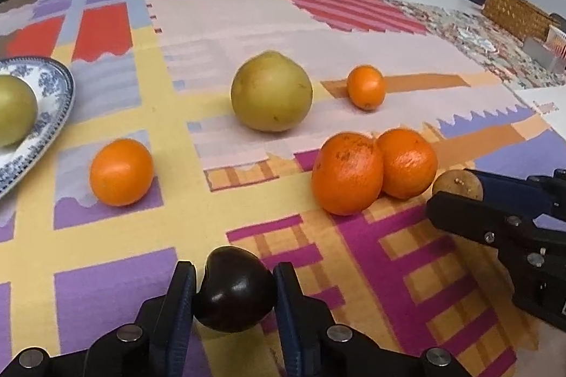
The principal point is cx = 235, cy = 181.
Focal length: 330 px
Estimate where the dark plum is relative to the camera in 3D, returning x, y, z in cm with axes x right, y up, z backward.

(0.0, -3.3, -10.4)

